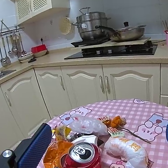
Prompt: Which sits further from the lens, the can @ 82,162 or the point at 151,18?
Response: The point at 151,18

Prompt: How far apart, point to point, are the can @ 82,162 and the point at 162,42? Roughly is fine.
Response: Approximately 126 cm

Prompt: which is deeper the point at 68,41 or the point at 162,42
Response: The point at 68,41

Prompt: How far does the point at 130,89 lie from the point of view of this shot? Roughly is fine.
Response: Approximately 94 cm

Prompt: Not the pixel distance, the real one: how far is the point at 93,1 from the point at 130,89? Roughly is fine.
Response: Approximately 106 cm

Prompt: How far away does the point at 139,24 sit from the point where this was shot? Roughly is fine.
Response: Approximately 121 cm

